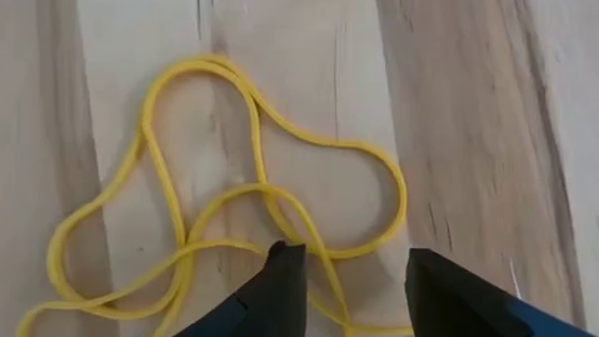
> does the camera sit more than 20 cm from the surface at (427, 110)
Nope
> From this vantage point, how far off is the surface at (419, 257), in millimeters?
93 mm
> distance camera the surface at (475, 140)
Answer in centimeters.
10.9 cm
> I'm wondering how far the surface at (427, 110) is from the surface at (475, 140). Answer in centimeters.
1.6 cm
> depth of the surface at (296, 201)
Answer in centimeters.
11.3 cm
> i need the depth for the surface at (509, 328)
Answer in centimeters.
5.9 cm
